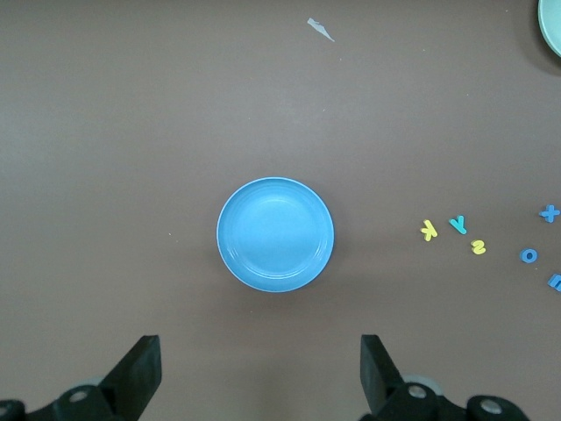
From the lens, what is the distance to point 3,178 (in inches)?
23.82

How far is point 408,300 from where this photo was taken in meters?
0.60

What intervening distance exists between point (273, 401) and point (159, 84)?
1.992ft

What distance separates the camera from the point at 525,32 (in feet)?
1.76

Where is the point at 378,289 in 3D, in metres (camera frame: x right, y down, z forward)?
(0.169, 0.134, 0.602)

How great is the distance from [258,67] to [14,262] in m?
0.57

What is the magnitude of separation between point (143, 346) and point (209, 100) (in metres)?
0.50

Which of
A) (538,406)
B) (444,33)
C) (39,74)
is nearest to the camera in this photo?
(444,33)

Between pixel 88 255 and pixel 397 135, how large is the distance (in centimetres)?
58.7

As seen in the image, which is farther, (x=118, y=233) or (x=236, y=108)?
(x=118, y=233)

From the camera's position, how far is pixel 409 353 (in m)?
0.61

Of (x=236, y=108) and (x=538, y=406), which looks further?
(x=538, y=406)

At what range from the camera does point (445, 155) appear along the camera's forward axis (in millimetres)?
567

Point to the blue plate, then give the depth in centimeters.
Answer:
(275, 234), 59.2 centimeters

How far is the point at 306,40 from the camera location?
55.3cm

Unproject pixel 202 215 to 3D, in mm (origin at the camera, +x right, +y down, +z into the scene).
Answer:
(-143, 2, 599)

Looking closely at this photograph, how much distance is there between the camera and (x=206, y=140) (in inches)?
22.88

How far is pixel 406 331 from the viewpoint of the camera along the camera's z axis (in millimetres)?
609
